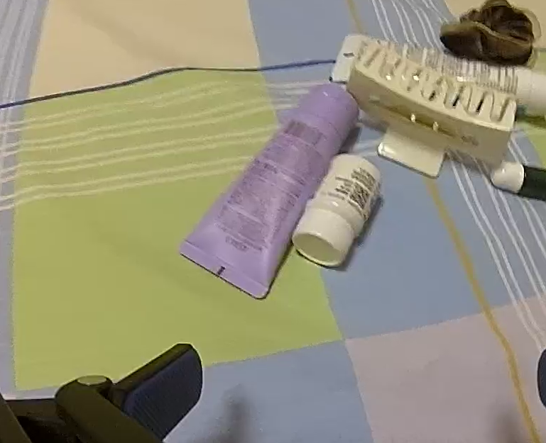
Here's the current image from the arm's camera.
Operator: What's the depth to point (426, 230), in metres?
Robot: Depth: 0.251 metres.
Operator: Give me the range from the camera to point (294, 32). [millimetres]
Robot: Its depth is about 325 millimetres.
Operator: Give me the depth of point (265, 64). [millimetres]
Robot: 309 millimetres.
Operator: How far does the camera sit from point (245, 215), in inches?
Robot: The depth is 9.5 inches.
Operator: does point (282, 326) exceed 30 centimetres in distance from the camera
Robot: Nope.
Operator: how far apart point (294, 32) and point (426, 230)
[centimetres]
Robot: Roughly 15.8 centimetres in a straight line.
